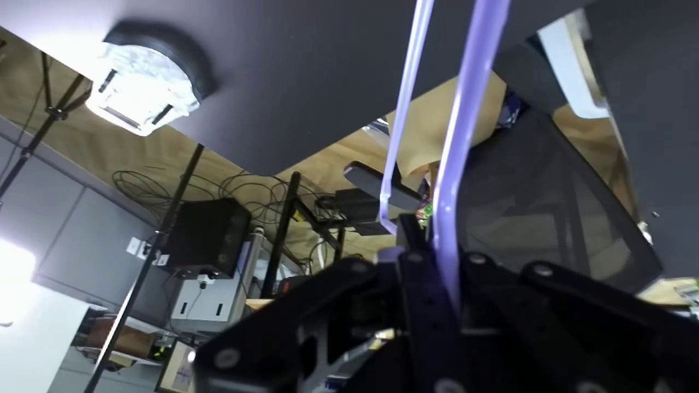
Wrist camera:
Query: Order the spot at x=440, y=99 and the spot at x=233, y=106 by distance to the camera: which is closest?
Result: The spot at x=233, y=106.
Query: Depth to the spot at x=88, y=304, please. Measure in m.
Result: 2.62 m.
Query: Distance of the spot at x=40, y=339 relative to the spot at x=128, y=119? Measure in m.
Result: 2.27 m.
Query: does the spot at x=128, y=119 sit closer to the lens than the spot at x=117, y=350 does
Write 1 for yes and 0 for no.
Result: 1
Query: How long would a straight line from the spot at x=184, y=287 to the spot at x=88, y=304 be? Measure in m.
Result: 0.58 m.
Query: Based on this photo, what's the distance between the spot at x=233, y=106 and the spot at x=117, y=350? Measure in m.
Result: 2.67 m.
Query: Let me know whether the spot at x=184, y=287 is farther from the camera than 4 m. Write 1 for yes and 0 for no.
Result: 0
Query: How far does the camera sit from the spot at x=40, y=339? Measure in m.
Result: 2.38 m.
